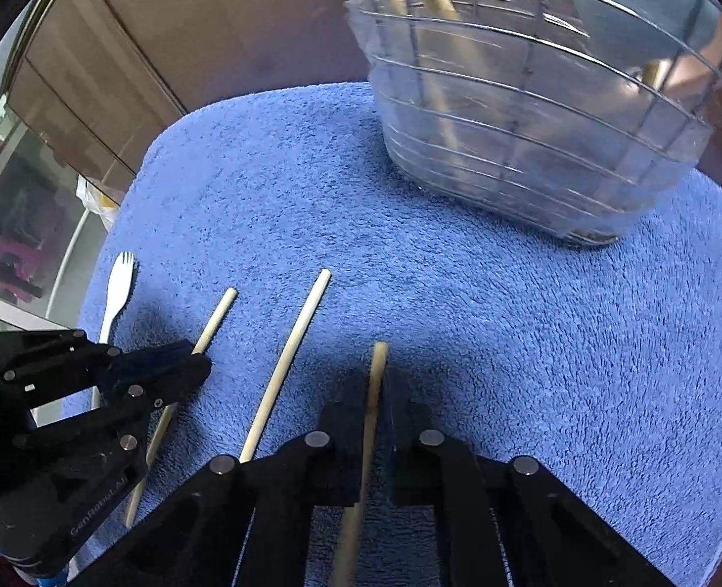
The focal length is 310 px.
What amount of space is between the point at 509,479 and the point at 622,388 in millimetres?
86

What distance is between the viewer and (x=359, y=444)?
0.247ft

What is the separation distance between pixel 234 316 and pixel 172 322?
47mm

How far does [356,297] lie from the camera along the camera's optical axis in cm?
13.3

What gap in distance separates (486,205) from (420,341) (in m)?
0.069

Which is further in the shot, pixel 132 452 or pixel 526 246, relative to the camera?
pixel 526 246

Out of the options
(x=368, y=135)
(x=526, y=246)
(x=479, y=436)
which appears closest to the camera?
(x=479, y=436)

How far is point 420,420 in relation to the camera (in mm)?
85

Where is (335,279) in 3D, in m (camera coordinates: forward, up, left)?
(0.137, 0.006, 0.011)

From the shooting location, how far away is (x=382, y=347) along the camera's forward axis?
12.2cm

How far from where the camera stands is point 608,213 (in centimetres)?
8.8

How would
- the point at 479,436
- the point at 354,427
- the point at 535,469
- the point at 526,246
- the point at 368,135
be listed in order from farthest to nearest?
the point at 368,135
the point at 526,246
the point at 479,436
the point at 354,427
the point at 535,469

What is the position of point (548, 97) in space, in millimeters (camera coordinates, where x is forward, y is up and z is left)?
(63, 58, -54)

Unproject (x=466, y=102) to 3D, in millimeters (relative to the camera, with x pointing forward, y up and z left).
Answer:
(85, 66, -35)

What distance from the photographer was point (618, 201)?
80 millimetres

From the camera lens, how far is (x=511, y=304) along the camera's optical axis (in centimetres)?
11.7

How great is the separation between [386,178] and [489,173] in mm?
57

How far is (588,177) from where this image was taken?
0.081m

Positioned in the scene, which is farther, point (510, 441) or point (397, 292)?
point (397, 292)

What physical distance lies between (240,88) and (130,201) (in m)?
0.143

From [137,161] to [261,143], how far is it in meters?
0.381

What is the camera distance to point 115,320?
16.4 centimetres

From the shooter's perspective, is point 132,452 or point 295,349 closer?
point 132,452
